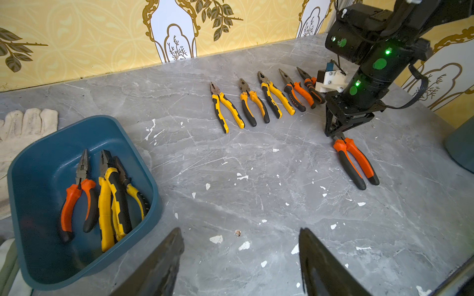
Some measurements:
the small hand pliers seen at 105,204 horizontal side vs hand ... left
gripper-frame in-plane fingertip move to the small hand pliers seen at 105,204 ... left 0.227 meters, down 0.127 meters
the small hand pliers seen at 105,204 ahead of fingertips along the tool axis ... 0.144 meters
